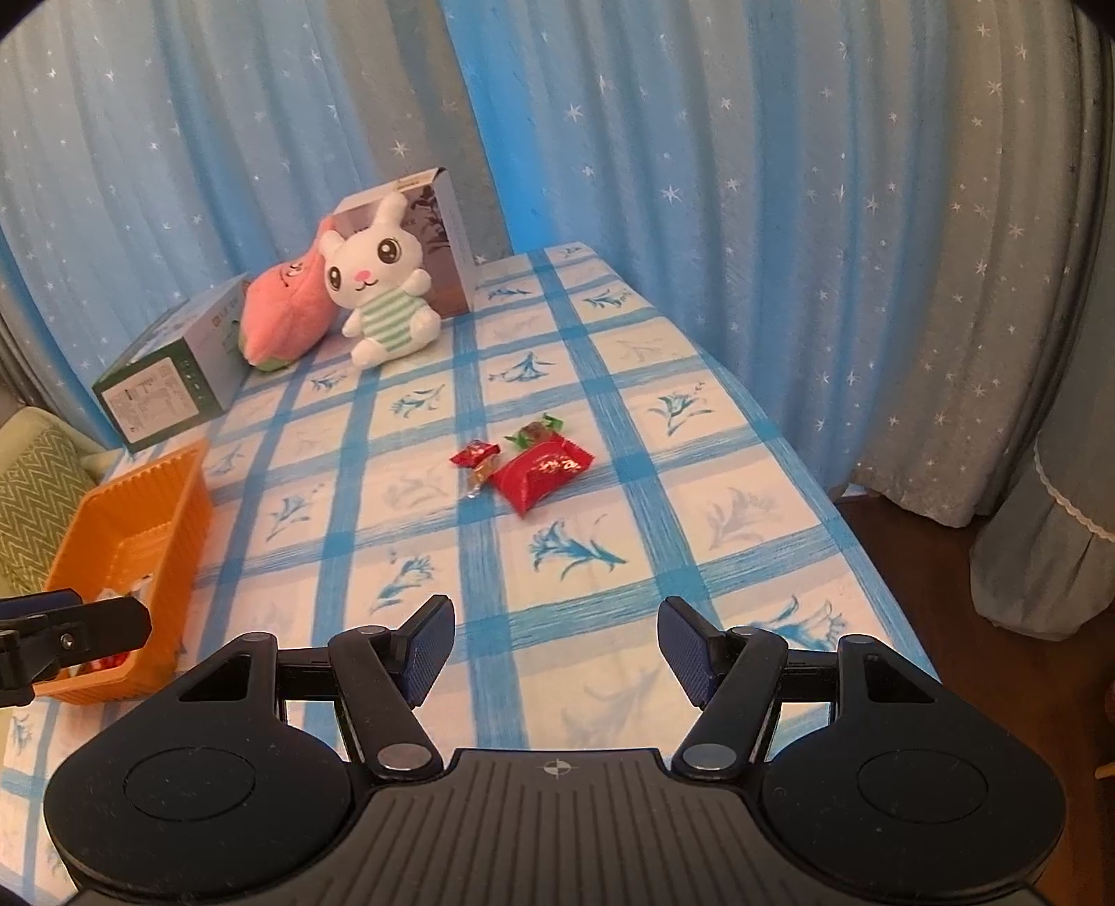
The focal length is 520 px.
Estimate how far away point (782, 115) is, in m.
0.586
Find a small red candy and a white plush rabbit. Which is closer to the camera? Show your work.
Small red candy: pixel (551, 463), depth ≈ 37.0 cm
White plush rabbit: pixel (377, 278), depth ≈ 51.9 cm
Compare the depths: 37.0 < 51.9
Closer to the camera: small red candy
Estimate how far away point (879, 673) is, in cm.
7.4
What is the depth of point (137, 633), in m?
0.149
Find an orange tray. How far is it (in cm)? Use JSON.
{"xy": [141, 523], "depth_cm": 44.4}
